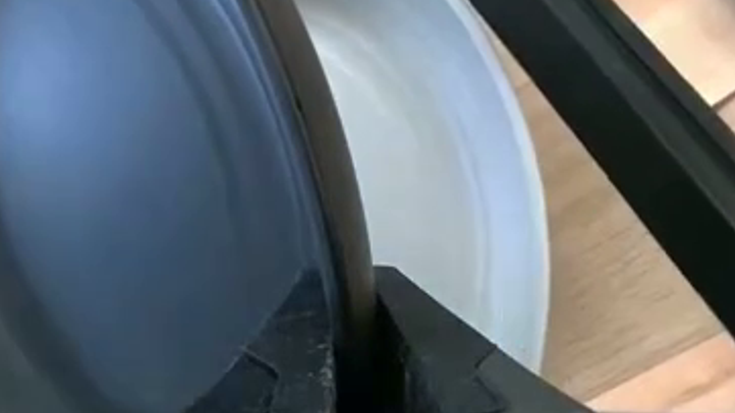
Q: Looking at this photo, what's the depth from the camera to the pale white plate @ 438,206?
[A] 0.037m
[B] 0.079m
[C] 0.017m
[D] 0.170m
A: D
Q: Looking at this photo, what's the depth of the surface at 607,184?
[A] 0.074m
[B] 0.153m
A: B
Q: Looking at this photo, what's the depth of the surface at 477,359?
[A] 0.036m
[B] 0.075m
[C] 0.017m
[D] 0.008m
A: B
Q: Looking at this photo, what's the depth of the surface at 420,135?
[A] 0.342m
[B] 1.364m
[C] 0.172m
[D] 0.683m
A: C
